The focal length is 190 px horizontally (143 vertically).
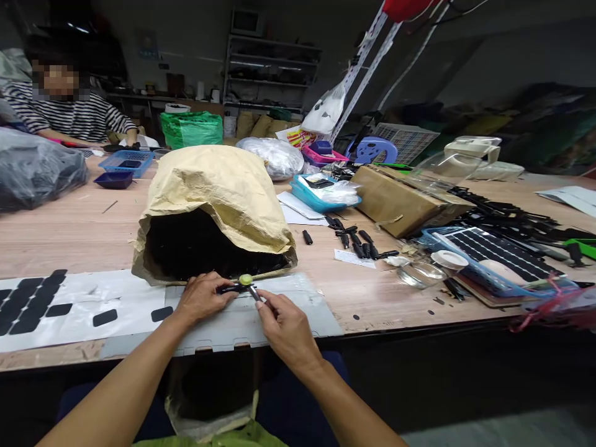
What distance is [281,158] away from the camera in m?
0.89

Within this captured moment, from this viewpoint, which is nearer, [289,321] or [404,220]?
[289,321]

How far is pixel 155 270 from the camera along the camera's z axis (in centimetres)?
35.2

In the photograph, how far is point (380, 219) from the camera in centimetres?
83.5

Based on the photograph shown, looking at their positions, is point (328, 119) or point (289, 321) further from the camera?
point (328, 119)

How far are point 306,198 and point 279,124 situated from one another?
271.3 centimetres

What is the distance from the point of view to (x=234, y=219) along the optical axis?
1.263 ft

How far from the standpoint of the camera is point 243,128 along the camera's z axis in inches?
134.91

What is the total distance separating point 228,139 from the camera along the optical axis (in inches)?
144.66

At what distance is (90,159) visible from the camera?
0.69 m

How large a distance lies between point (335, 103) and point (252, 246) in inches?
46.13

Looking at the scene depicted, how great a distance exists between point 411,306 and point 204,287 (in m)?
0.48

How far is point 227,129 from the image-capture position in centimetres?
354.1

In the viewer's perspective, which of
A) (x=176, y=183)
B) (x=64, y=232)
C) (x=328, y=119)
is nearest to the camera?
(x=176, y=183)

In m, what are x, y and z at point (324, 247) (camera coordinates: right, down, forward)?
(0.072, 0.099, 0.656)

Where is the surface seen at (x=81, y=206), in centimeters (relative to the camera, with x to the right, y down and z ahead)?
(-70.1, -7.4, 44.7)

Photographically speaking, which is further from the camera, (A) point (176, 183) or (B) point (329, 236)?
(B) point (329, 236)

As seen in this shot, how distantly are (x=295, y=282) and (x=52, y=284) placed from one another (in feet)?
1.78

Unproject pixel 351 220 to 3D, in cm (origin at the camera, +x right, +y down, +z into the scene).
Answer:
(18.2, -1.6, 84.5)

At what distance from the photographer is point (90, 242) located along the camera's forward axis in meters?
0.36

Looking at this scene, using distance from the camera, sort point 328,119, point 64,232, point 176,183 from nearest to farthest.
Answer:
point 176,183
point 64,232
point 328,119

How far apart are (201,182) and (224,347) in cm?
39.3

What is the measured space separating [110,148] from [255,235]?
44.52 inches
